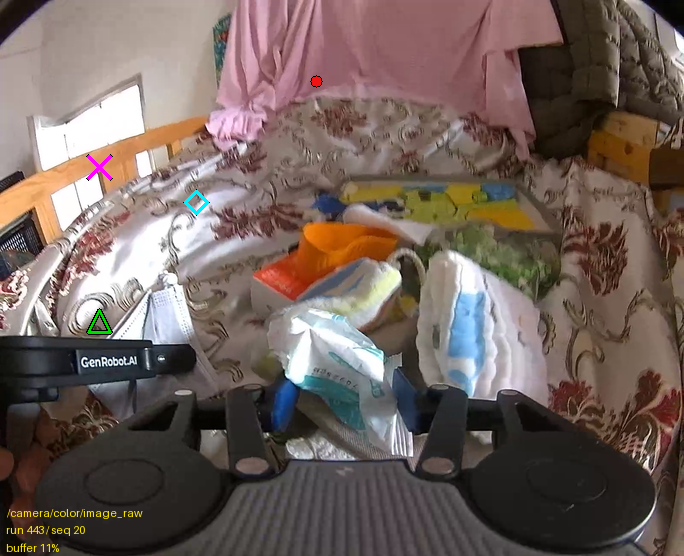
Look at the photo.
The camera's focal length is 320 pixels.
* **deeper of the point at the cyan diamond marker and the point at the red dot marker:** the point at the red dot marker
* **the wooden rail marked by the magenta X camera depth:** 19 in
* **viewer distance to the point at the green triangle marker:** 10 in
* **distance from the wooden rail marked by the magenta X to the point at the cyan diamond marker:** 13 in
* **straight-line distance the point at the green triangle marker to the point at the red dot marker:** 42 in
